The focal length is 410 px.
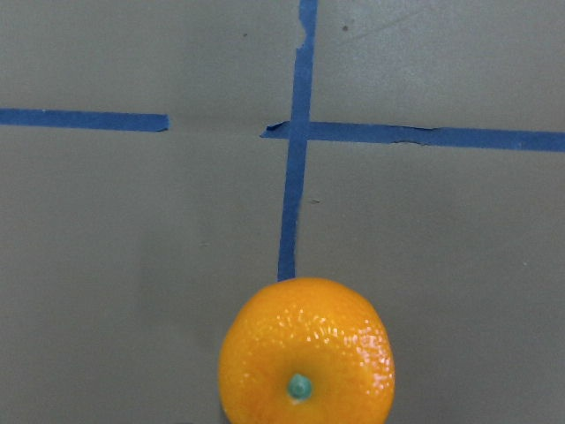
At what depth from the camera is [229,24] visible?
0.229 metres

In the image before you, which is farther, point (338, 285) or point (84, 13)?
point (84, 13)

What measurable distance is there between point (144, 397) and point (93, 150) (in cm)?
13.7

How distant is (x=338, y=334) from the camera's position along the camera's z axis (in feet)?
0.514

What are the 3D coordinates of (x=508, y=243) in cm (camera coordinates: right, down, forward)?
(11.3, 1.6, 20.4)

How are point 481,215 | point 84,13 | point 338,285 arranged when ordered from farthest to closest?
1. point 84,13
2. point 481,215
3. point 338,285

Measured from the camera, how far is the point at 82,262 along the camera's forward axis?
0.739 feet

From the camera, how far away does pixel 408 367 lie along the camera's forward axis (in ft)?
0.666

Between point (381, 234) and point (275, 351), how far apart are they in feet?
0.285

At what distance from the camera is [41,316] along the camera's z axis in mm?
225

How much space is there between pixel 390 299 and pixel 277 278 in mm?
58

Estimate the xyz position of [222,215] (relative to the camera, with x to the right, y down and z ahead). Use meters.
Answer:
(-0.033, 0.002, 0.220)

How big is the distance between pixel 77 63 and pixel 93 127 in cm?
4.1

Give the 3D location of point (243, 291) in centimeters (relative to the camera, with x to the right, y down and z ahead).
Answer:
(-2.1, 4.3, 21.5)

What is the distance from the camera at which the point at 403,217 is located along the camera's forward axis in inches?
8.26

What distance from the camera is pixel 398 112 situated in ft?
0.706

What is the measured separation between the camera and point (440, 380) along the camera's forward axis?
0.201 metres

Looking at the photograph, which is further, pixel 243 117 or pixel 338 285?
pixel 243 117

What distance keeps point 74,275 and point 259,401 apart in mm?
133

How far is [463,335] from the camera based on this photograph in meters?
0.202

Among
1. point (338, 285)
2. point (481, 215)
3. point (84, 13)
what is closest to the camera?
point (338, 285)

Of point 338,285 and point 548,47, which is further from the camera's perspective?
point 548,47

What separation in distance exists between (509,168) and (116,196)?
20.9 centimetres
